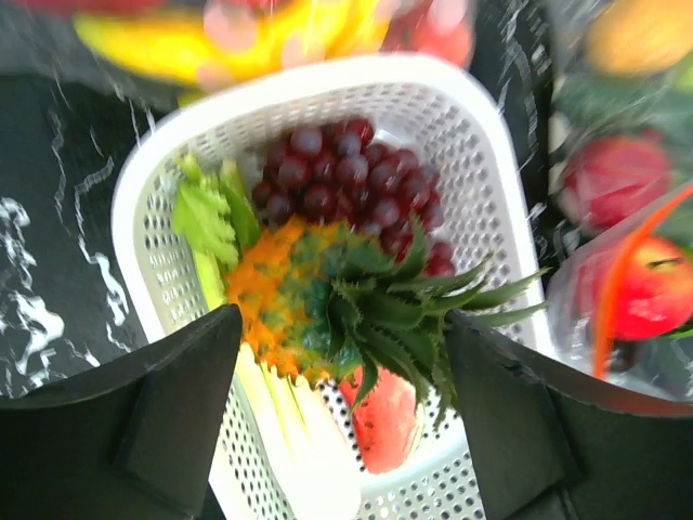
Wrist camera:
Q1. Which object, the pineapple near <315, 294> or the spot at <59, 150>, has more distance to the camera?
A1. the spot at <59, 150>

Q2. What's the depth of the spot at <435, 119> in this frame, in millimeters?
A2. approximately 284 mm

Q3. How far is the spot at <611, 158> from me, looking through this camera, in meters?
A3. approximately 0.316 m

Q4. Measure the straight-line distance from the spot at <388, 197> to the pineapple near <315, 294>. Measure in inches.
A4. approximately 3.5 in

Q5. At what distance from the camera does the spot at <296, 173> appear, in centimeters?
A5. approximately 26.6 cm

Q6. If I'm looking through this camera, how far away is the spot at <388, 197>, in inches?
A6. approximately 10.9 in

